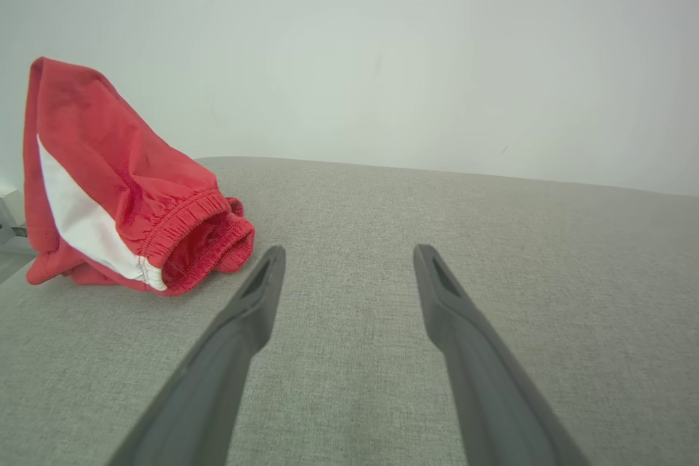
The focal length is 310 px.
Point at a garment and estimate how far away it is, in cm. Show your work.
Location: (112, 188)
Edge pixels: (24, 169), (218, 186)
Size in the image = √((218 − 24)² + (186 − 169)²) = 195 px
Actual size ≈ 13.8 cm
Depth = focal length × actual size / size in the image = 310 × 13.8 / 195 = 21.9 cm
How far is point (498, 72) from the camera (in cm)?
55.0
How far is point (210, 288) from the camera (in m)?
0.24
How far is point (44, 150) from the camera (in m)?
0.19
